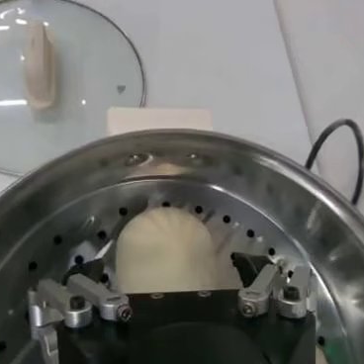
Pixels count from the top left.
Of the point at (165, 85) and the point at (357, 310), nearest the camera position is the point at (357, 310).
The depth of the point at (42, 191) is 19.1 centimetres.
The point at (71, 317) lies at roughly 13.8 centimetres from the camera.
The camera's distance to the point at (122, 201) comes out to 25.5 centimetres.
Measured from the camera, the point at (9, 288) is 21.0 centimetres away.
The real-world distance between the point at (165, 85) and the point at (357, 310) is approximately 36.0 centimetres.
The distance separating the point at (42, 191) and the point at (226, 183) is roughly 13.6 centimetres.
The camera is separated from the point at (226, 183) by 26.0 centimetres.
